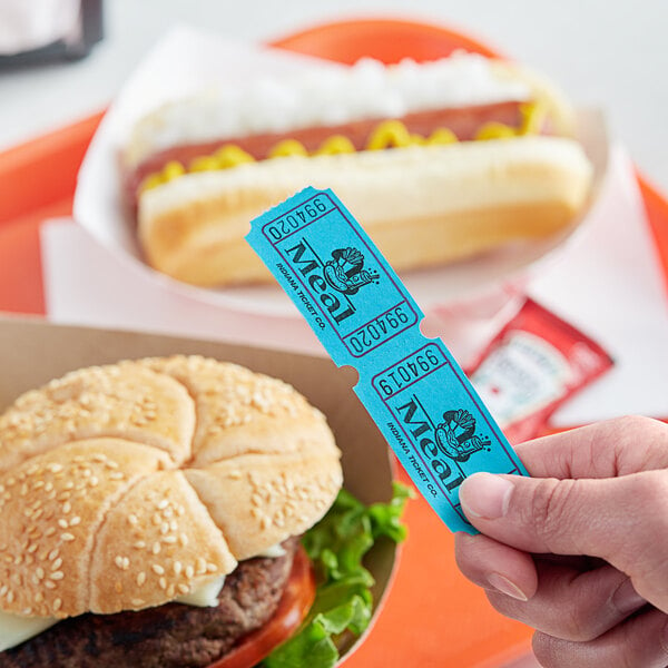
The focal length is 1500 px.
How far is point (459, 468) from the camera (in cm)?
31.1
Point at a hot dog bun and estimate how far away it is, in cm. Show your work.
Pixel: (364, 157)
Edges: (127, 184), (578, 144)
Size in pixels = sqrt((578 - 127)**2 + (184 - 144)**2) = 453 px
Actual size ~ 15.9 cm
Distance = focal length * actual size / size in pixels = 1500 * 15.9 / 453 = 52.6 cm
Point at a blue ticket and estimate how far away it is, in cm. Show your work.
Pixel: (383, 349)
Edges: (286, 202), (473, 532)
Size in pixels = sqrt((473 - 286)**2 + (532 - 202)**2) = 379 px
Actual size ~ 7.8 cm
Distance = focal length * actual size / size in pixels = 1500 * 7.8 / 379 = 30.9 cm
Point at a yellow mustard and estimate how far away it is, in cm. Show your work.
Pixel: (346, 146)
Edges: (139, 186), (543, 119)
Size in pixels = sqrt((543 - 139)**2 + (186 - 119)**2) = 410 px
Actual size ~ 14.5 cm
Distance = focal length * actual size / size in pixels = 1500 * 14.5 / 410 = 53.0 cm
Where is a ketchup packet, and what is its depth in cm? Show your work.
Pixel: (534, 370)
Edges: (491, 413), (576, 328)
Size in pixels = sqrt((576 - 491)**2 + (413 - 328)**2) = 120 px
Actual size ~ 3.8 cm
Distance = focal length * actual size / size in pixels = 1500 * 3.8 / 120 = 47.5 cm
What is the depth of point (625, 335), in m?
0.498
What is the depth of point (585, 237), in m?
0.537
